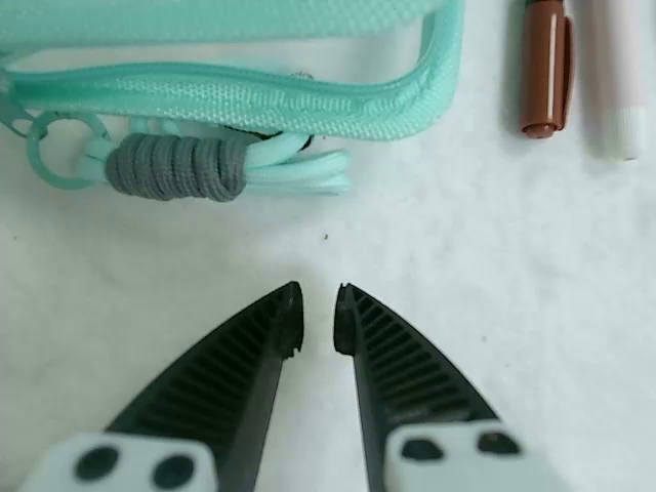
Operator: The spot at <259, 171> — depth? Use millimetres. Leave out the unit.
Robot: 146
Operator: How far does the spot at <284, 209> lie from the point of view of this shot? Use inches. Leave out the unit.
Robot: 6.9
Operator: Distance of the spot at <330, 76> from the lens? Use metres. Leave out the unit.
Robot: 0.184
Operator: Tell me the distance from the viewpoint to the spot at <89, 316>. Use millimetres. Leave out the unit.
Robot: 169
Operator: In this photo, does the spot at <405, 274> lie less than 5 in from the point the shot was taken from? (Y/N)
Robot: N
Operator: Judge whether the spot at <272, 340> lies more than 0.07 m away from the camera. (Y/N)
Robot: Y
